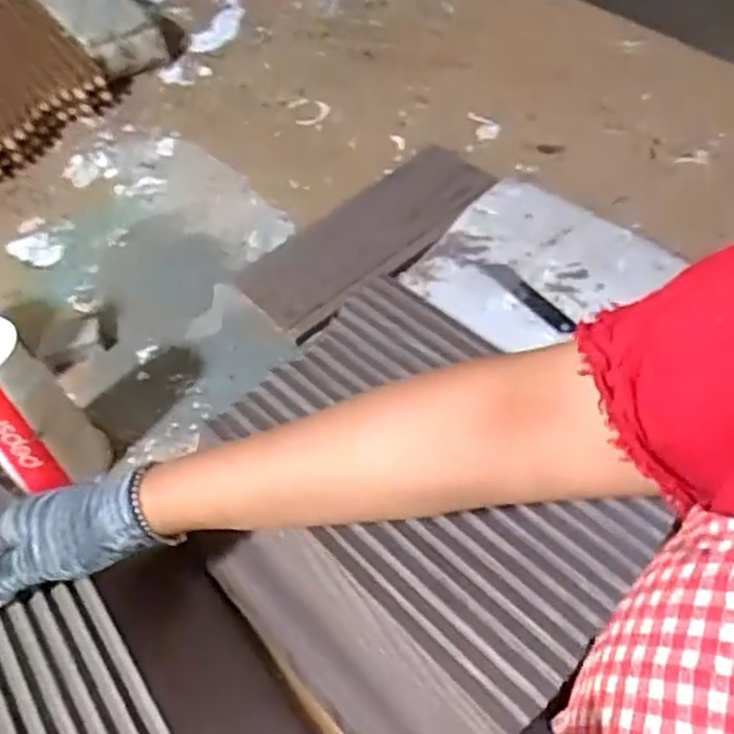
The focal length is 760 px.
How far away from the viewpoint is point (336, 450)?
15.98 inches

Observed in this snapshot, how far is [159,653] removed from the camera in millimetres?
477

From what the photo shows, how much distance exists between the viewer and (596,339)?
12.92 inches

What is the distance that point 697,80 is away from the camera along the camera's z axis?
0.92 meters

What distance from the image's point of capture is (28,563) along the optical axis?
1.496ft

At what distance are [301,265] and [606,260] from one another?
12.60 inches

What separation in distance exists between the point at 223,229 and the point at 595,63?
530 millimetres

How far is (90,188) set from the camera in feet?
3.07

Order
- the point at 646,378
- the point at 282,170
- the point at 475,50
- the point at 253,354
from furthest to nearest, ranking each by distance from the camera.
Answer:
the point at 475,50 > the point at 282,170 > the point at 253,354 > the point at 646,378

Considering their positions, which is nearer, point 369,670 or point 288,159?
point 369,670

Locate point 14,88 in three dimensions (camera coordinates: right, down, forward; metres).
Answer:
(-0.448, -0.354, 0.960)

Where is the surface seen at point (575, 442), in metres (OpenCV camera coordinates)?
(0.097, 0.035, 0.353)

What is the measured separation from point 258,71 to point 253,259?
1.189 ft

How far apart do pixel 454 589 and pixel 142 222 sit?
605 mm

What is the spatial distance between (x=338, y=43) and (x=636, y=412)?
36.51 inches

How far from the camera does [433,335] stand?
1.966 feet

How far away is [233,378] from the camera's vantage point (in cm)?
73.3

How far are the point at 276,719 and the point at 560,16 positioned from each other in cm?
93.4

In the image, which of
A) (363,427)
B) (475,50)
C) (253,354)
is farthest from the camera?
(475,50)

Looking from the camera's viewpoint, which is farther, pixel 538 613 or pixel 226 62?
pixel 226 62

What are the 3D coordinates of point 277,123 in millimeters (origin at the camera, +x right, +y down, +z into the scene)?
(-115, -313, 975)

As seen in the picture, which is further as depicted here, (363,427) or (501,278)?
(501,278)

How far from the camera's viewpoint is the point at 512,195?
2.324 ft
